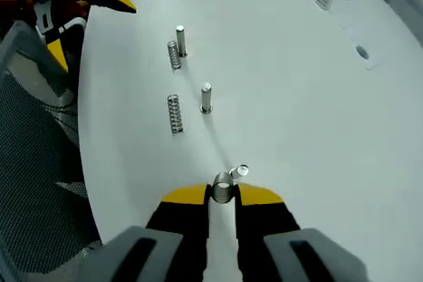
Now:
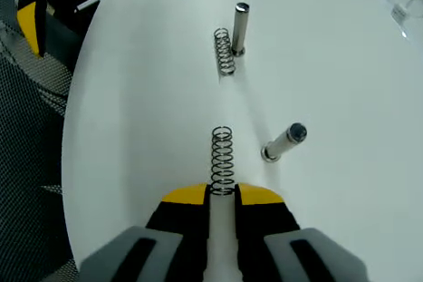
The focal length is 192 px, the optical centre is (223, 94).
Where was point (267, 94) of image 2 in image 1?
[201, 76]
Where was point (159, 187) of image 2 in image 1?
[145, 136]
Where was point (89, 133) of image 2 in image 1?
[98, 116]
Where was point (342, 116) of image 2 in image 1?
[253, 83]
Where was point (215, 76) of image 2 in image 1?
[170, 71]
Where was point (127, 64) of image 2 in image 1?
[116, 71]
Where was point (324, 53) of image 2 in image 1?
[242, 45]
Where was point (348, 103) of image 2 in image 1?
[258, 75]
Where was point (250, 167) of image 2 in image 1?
[194, 117]
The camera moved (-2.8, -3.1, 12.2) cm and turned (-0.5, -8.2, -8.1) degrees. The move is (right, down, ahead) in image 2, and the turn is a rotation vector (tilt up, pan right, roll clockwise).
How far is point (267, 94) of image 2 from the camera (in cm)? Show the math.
In image 1: (201, 76)
Lens distortion: small
Corrected for the turn = (201, 76) rotated by (0.5, 8.2, 8.1) degrees = (231, 73)
Disparity in x = 231 - 267 = -36 px
Pixels from centre = 231 - 223 = 8 px
Depth = (focal length * move right - pixels from centre * move ahead) / disparity = (192 * (-2.8) - 8 * 12.2) / (-36) = (-537.6 - 97.6) / (-36) = -635.2 / (-36) = 17.6 cm
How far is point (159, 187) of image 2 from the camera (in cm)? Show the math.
In image 1: (145, 136)
Lens distortion: too large to triangulate
Depth ≈ 13.1 cm
